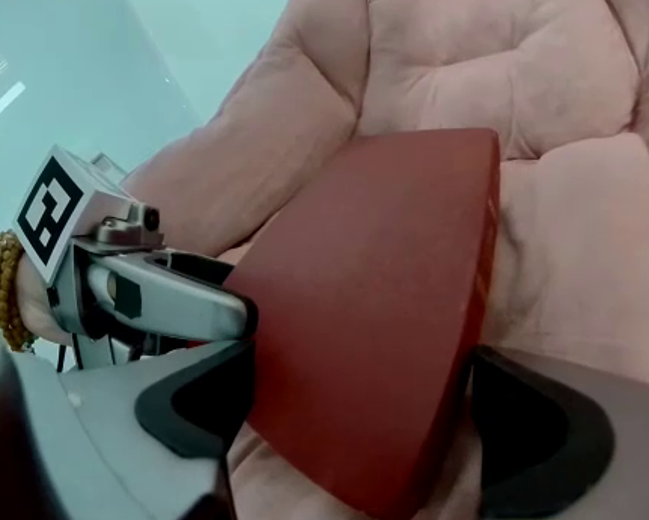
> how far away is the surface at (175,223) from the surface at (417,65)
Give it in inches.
About 14.4 in
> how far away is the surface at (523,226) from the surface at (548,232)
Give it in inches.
About 0.8 in
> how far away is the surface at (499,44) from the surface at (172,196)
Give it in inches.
About 16.3 in
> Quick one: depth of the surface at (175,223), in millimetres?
About 240 mm
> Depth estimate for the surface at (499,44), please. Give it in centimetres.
About 14.4 cm
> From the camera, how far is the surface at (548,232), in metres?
About 0.091 m
